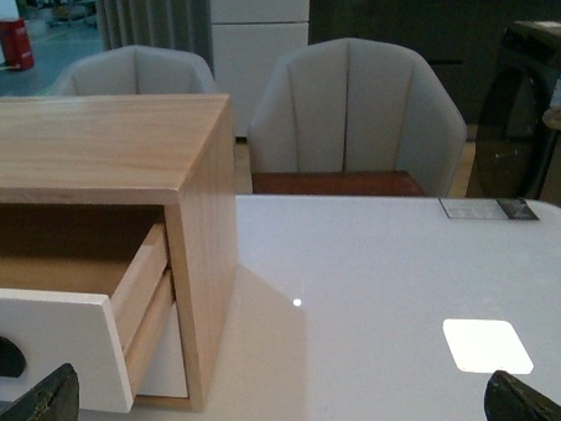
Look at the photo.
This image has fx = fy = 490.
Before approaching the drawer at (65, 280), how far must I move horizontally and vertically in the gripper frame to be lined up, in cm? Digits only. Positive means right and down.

(-14.9, 13.1)

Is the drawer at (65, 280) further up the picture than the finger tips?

yes

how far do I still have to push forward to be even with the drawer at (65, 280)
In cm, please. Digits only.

26.2

